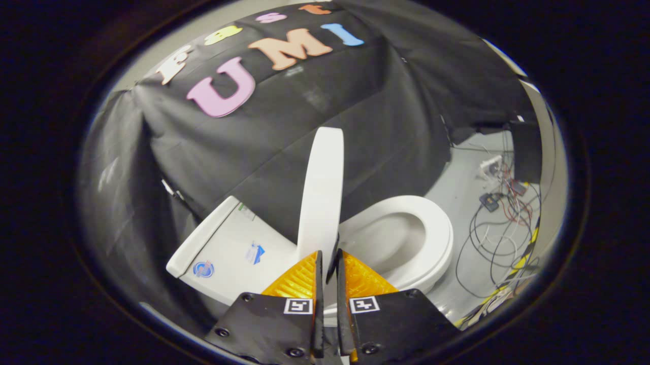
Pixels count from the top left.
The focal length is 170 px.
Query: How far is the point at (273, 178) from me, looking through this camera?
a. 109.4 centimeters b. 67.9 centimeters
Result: b.
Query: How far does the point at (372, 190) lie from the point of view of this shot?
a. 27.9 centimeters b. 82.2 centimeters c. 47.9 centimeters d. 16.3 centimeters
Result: b.
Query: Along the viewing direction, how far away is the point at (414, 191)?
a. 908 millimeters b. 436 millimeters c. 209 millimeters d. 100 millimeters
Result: a.
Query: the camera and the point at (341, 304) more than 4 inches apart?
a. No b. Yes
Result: a.
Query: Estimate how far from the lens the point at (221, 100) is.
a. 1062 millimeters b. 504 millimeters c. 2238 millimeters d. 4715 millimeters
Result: b.
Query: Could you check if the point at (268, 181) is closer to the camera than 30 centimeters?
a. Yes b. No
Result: b.
